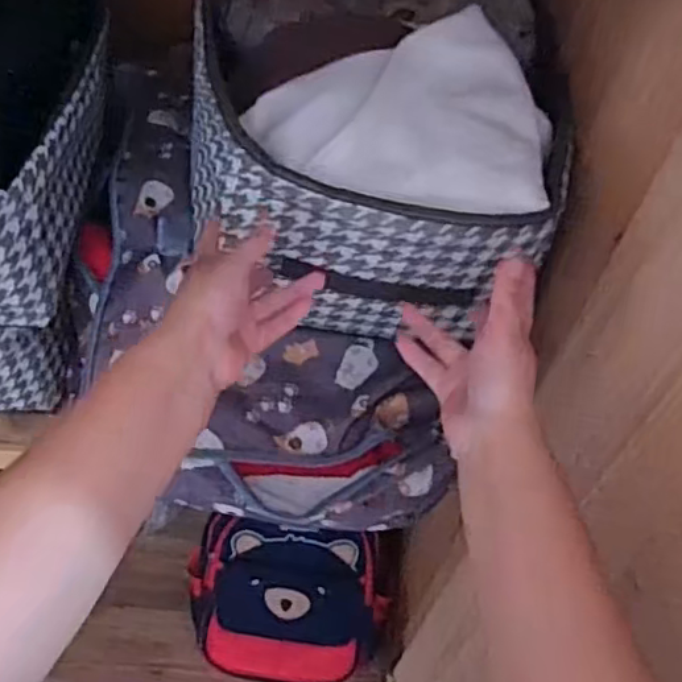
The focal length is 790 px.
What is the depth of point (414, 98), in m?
0.60
